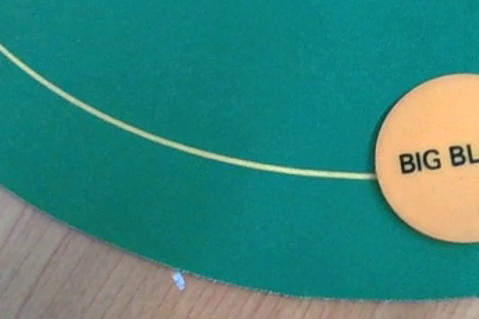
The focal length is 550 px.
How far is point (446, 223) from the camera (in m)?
0.150
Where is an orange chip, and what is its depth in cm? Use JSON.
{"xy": [464, 145], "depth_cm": 15.3}
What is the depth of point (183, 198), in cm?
16.6
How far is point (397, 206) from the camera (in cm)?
15.3
